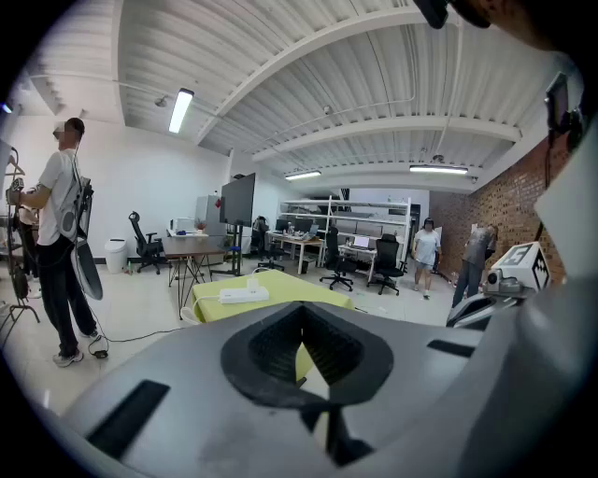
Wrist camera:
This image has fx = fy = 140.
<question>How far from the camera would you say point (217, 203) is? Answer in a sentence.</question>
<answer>It's roughly 2.70 m from the lens.</answer>
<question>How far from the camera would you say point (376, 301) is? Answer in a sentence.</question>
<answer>It's roughly 2.11 m from the lens.</answer>
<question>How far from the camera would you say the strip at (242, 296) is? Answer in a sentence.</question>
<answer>It's roughly 0.57 m from the lens.</answer>
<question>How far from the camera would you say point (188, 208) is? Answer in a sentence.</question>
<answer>It's roughly 2.69 m from the lens.</answer>
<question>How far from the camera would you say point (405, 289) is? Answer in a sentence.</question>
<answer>It's roughly 2.56 m from the lens.</answer>
